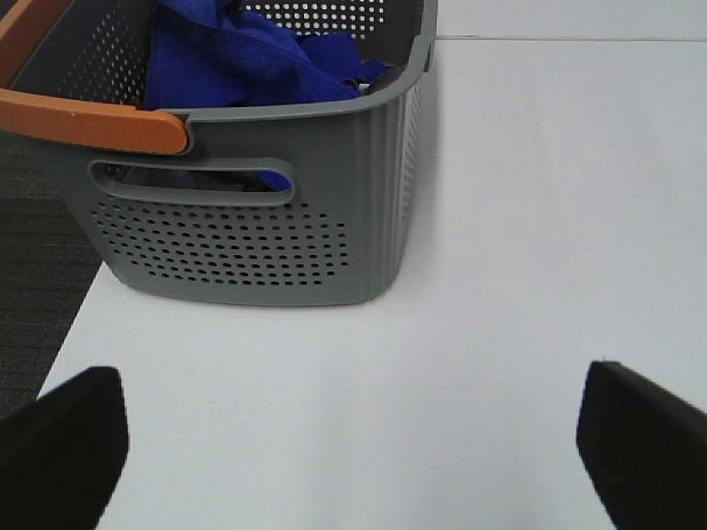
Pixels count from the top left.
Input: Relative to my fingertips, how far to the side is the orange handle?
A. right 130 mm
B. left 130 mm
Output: B
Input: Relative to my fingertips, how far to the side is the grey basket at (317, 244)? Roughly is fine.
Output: left 20 mm
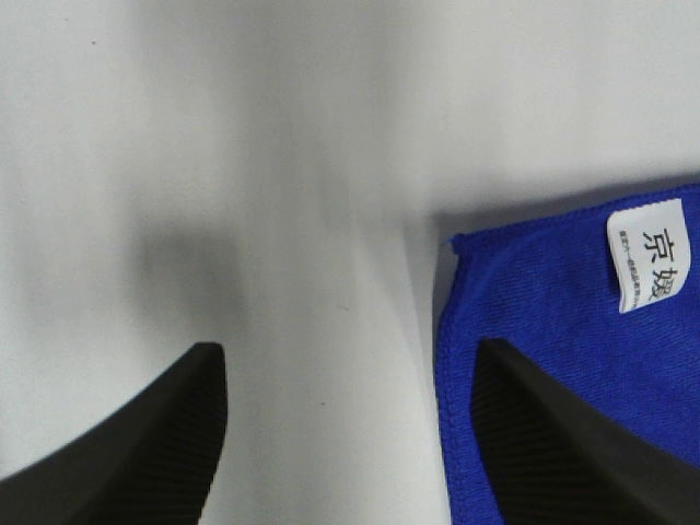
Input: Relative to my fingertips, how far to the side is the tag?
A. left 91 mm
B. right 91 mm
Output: B
